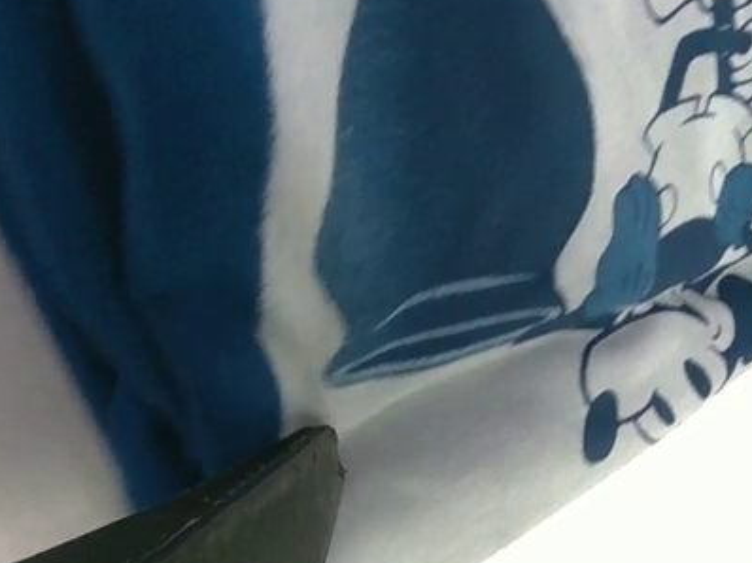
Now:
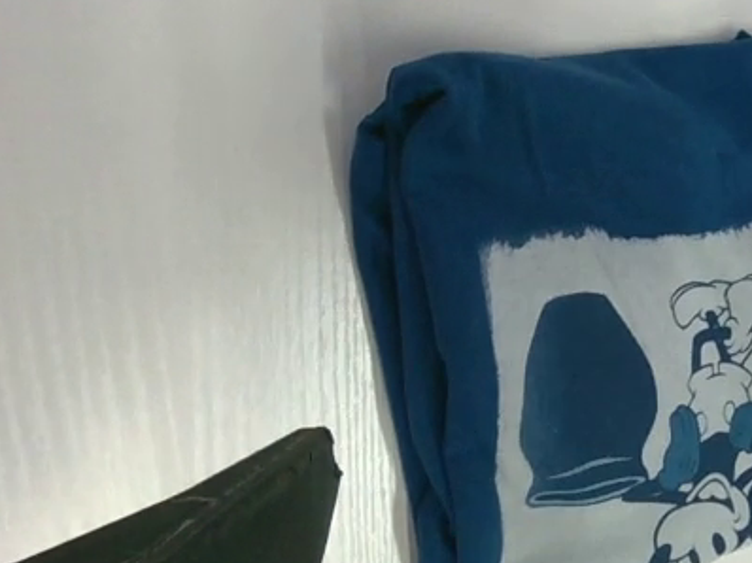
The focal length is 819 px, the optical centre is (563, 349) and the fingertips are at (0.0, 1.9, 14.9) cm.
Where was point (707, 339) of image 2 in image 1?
[704, 49]
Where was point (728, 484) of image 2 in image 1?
[689, 289]
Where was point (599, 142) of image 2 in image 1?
out of view
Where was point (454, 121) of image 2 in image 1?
out of view
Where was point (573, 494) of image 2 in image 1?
[416, 345]
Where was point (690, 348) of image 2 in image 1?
[668, 64]
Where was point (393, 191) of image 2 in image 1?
out of view
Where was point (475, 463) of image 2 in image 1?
[208, 311]
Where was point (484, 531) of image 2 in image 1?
[251, 441]
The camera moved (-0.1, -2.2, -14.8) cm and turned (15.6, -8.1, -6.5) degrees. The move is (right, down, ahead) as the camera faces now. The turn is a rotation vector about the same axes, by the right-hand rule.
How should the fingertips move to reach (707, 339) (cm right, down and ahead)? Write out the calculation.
Match in image 1: (704, 49)
Lens distortion: small
With the camera's turn undone = (704, 49) rotated by (-15.6, 8.1, 6.5) degrees = (836, 302)
Disparity in x = 836 - 707 = 129 px
Pixels from centre = 836 - 563 = 273 px
Depth = (focal length * move right - pixels from centre * move ahead) / disparity = (819 * (-0.1) - 273 * (-14.8)) / 129 = (-81.9 - (-4040.4)) / 129 = 3958.5 / 129 = 30.7 cm
Right of the camera = (x - centre x) * depth / focal length = (707 - 563) * 30.7 / 819 = 5.4 cm
Down from the camera = (y - centre y) * depth / focal length = (339 - 349) * 30.7 / 819 = -0.4 cm
From the fingertips = (right, down, depth) - fingertips = (5.4, -0.4, 30.7) - (0.0, 1.9, 14.9) = (5.4, -2.3, 15.8) cm
Is that point where the fingertips would close? no
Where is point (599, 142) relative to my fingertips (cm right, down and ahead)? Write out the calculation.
Match in image 1: out of view, so can't triangulate
Depth by eye ~ 27.4 cm
Right of the camera = (x - centre x) * depth / focal length = (599 - 563) * 27.4 / 819 = 1.2 cm
Down from the camera = (y - centre y) * depth / focal length = (142 - 349) * 27.4 / 819 = -6.9 cm
From the fingertips = (right, down, depth) - fingertips = (1.2, -6.9, 27.4) - (0.0, 1.9, 14.9) = (1.2, -8.8, 12.5) cm
Is that point where the fingertips would close? no
